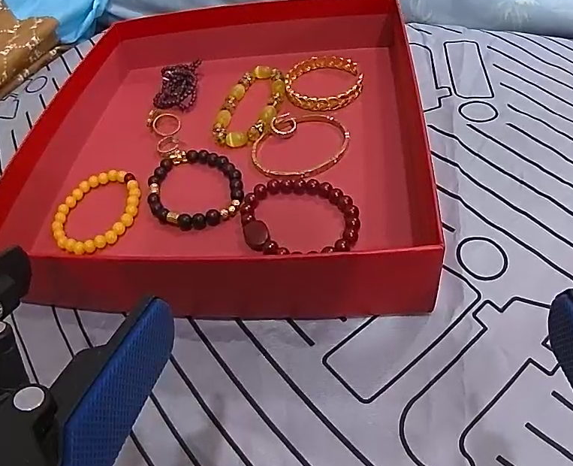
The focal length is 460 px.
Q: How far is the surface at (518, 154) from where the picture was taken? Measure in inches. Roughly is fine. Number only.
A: 10
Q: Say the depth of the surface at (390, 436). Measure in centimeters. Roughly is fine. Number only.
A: 17
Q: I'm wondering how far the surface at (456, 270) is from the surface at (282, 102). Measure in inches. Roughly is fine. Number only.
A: 7
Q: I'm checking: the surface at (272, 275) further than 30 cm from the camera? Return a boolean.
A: False
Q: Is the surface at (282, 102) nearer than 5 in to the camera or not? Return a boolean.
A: False
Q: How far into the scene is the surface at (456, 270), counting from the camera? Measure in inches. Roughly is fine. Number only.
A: 8
